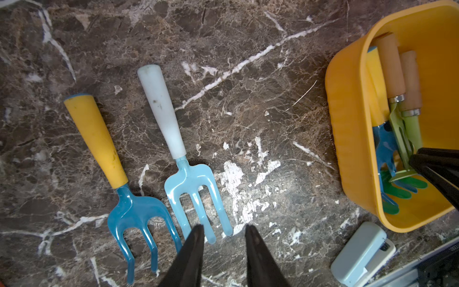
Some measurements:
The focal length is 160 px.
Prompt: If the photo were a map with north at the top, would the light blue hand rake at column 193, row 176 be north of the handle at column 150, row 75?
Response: no

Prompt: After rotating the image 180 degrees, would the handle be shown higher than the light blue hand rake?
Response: no

